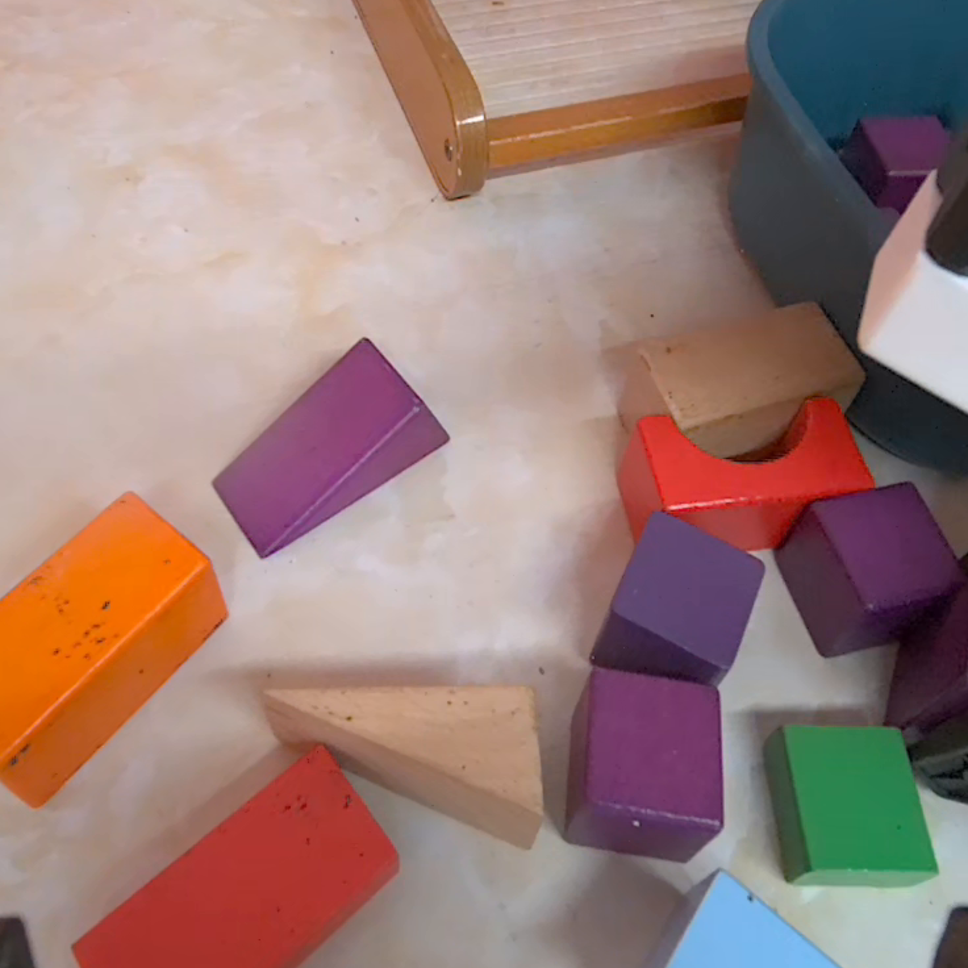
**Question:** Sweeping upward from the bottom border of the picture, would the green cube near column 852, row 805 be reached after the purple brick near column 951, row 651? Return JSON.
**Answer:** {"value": "no"}

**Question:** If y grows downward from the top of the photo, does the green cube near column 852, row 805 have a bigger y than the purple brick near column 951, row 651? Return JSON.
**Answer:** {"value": "yes"}

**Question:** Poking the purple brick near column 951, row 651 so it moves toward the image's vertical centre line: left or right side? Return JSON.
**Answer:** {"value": "right"}

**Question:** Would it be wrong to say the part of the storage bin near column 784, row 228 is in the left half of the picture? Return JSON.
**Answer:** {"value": "yes"}

